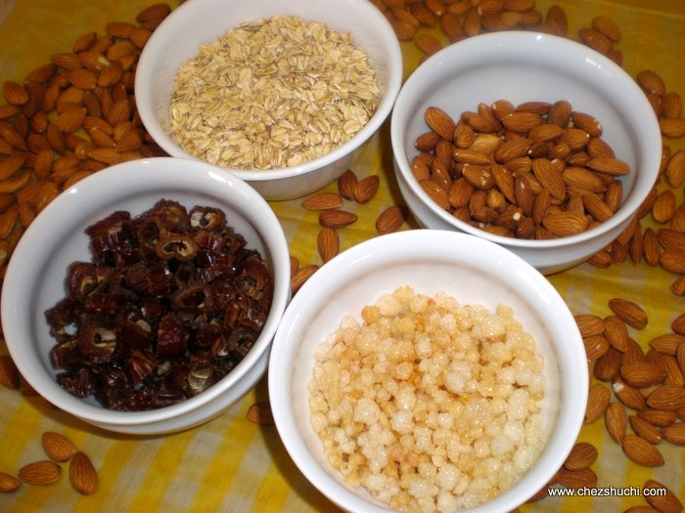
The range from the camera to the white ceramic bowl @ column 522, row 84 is 20.9 inches.
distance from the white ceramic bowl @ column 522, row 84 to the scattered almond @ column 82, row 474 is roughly 11.5 inches
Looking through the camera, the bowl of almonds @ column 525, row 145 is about 20.2 inches away.
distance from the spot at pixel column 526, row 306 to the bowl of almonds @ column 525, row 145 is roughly 3.9 inches
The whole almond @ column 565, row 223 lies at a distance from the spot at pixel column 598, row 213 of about 0.7 inches.
